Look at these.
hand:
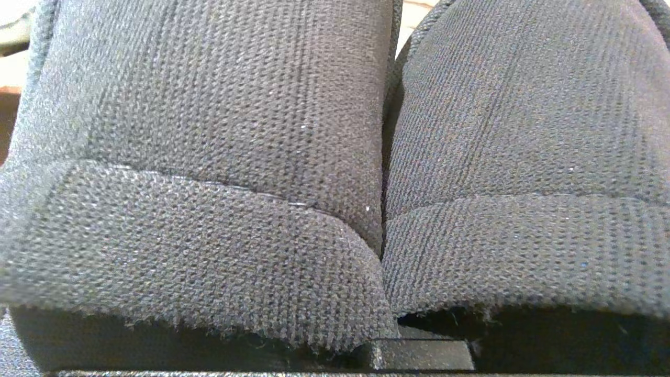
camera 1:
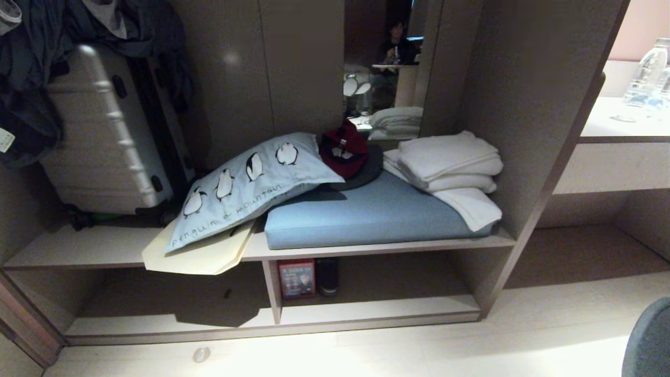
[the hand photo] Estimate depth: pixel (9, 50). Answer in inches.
26.6
